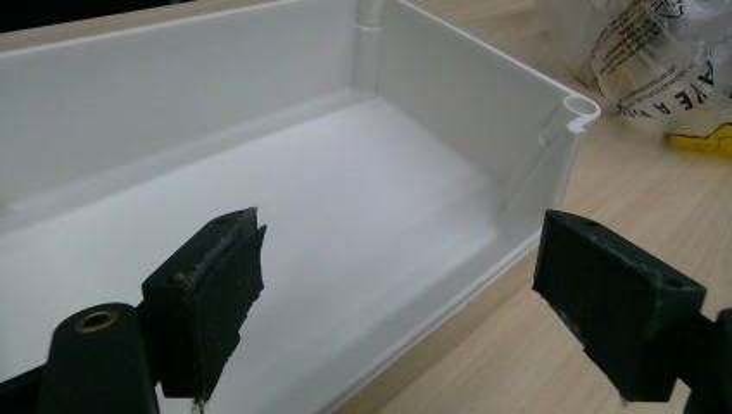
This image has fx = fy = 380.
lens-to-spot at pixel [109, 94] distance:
21.7 cm
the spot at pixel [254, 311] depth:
18.8 cm
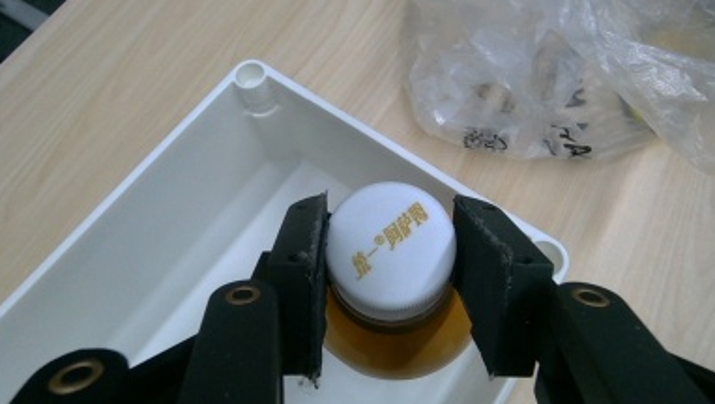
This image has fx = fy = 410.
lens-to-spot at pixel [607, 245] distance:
25.1 cm
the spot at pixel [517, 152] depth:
25.6 cm
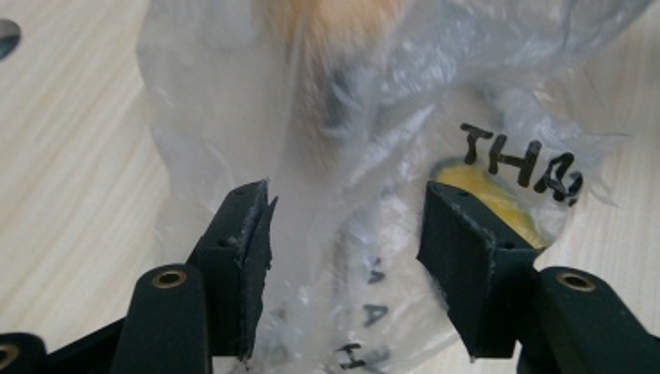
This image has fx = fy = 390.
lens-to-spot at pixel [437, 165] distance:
24.9 cm
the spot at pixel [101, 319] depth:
21.5 cm
